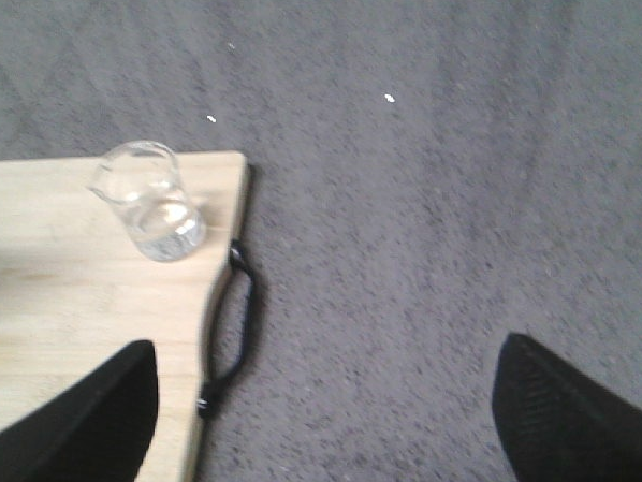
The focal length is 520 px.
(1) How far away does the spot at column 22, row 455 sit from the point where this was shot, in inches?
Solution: Looks like 3 inches.
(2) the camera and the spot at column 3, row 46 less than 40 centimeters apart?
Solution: No.
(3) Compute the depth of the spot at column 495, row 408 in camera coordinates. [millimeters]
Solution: It's 119 millimeters away.
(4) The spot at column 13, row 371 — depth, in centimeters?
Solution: Estimated at 30 centimeters.
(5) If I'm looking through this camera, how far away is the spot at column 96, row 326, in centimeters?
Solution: Around 32 centimeters.
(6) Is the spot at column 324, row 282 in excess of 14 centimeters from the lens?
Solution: Yes.
